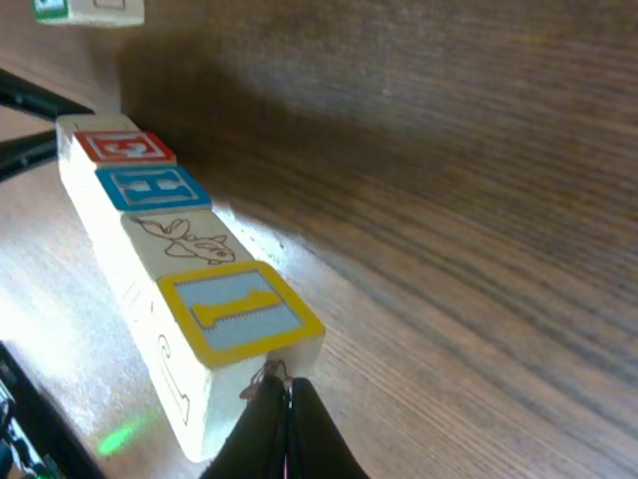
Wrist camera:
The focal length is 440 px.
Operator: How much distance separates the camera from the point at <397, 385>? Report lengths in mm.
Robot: 143 millimetres
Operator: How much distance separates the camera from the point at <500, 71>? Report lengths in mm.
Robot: 100 millimetres
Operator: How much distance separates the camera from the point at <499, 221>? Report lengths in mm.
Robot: 110 millimetres
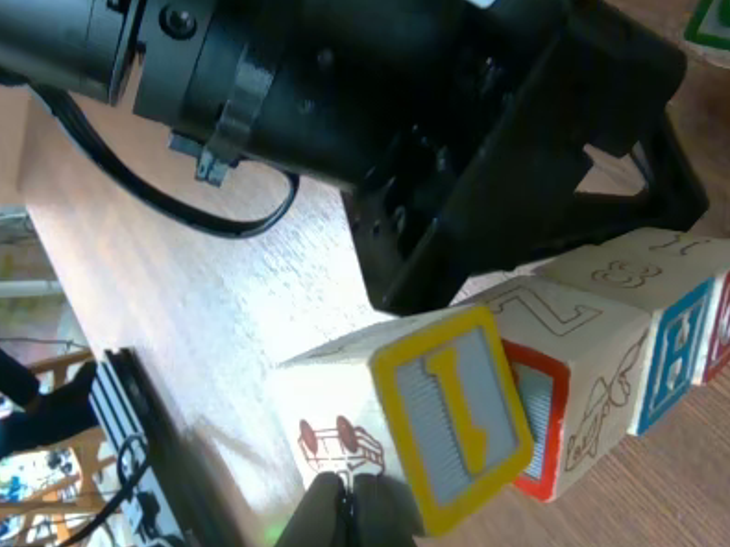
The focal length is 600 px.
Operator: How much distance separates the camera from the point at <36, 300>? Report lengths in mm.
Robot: 2117 millimetres
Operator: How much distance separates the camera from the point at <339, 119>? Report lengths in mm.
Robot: 120 millimetres
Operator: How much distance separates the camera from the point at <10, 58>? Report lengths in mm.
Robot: 106 millimetres
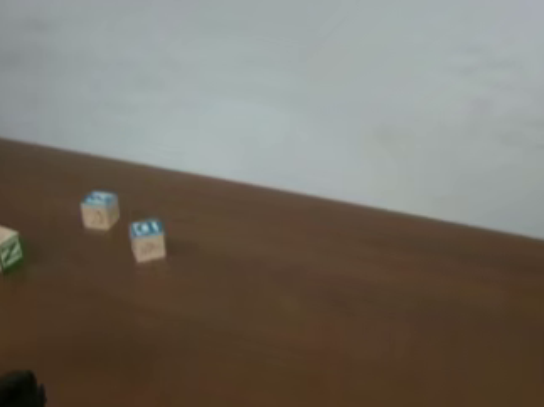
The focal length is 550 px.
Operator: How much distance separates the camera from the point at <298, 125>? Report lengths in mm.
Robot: 661 millimetres
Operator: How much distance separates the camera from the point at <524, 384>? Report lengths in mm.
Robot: 432 millimetres
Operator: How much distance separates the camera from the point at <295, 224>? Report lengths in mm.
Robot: 636 millimetres
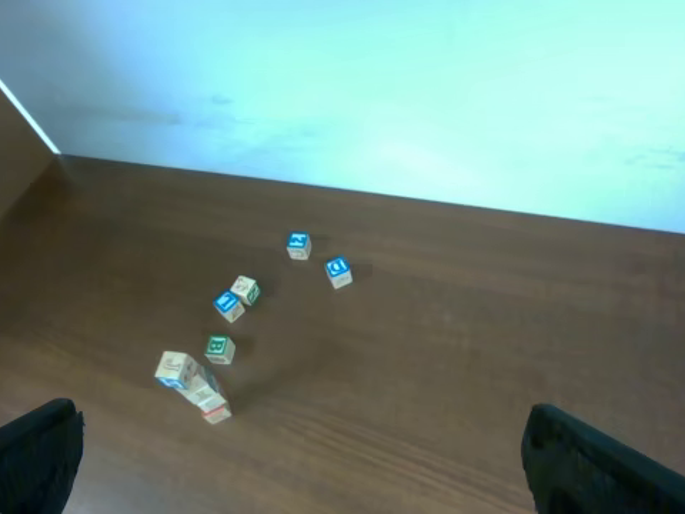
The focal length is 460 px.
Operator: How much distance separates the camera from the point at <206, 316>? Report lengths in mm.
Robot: 699 millimetres
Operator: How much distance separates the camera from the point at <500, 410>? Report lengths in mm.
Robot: 565 millimetres
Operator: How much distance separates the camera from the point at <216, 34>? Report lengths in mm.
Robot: 648 millimetres
